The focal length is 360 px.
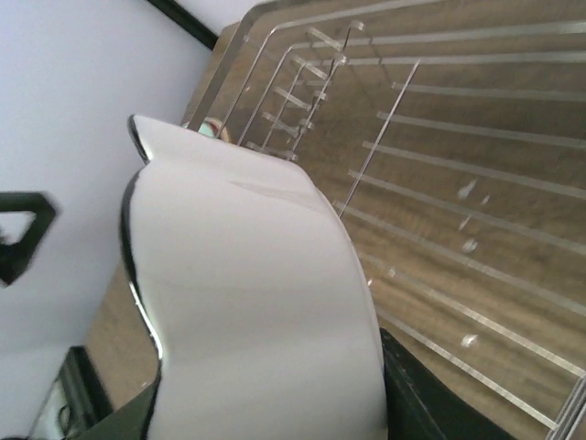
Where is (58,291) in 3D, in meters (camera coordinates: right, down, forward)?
(-0.466, 0.144, 0.708)

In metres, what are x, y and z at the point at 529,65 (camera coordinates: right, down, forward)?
(0.185, -0.120, 0.275)

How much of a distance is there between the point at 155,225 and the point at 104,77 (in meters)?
0.76

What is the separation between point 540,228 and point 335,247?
21.4 cm

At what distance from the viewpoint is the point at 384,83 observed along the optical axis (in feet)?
1.23

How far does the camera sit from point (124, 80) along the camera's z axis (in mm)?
711

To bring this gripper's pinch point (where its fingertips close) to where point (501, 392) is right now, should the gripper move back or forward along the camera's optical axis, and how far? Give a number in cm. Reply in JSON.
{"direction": "forward", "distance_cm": 12.2}

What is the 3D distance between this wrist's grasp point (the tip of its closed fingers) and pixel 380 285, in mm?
218

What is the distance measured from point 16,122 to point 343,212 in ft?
2.01

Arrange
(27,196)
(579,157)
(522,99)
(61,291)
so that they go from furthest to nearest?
(61,291) > (522,99) > (579,157) > (27,196)

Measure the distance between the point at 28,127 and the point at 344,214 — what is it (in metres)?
0.61

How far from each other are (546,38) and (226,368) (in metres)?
0.34

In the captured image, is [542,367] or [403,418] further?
[542,367]

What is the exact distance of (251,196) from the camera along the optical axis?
3.10 inches

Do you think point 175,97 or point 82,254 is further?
point 175,97

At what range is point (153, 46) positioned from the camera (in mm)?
734

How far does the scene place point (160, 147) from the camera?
7.6cm

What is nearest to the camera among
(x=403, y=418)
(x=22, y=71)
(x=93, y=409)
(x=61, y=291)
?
(x=403, y=418)

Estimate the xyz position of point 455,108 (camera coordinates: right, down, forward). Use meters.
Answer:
(0.142, -0.096, 0.307)

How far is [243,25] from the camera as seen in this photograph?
39.3cm

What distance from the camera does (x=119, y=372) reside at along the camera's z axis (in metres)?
0.56

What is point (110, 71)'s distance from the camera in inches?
27.25

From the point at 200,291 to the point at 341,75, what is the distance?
0.42m

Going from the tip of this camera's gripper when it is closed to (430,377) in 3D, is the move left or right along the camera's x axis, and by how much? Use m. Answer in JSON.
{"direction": "right", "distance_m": 0.025}

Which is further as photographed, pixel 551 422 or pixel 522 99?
pixel 522 99

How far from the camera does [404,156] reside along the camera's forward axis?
327 mm

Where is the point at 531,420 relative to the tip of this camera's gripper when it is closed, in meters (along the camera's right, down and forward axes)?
(0.137, 0.081, 0.108)
